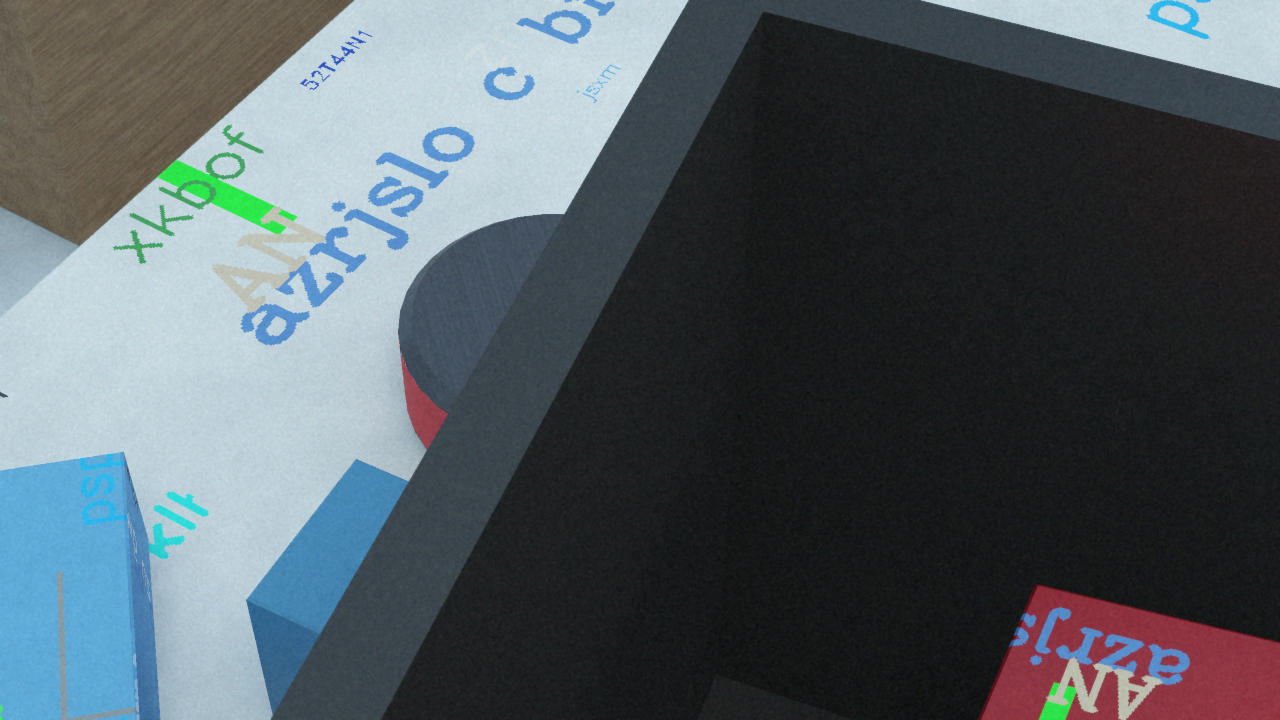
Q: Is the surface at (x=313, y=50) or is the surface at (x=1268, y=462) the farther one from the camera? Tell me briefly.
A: I'd go with the surface at (x=313, y=50).
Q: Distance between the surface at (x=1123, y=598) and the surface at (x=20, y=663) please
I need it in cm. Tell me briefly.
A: ~25.6 centimetres
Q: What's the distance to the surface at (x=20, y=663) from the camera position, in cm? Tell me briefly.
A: Around 48.9 centimetres.
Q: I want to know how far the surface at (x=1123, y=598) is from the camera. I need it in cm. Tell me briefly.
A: Depth: 45.0 centimetres.
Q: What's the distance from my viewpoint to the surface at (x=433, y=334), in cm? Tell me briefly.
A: Roughly 56.5 centimetres.
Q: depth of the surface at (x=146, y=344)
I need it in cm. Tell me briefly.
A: About 60.9 centimetres.
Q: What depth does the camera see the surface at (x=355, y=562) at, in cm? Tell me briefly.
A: Approximately 48.7 centimetres.
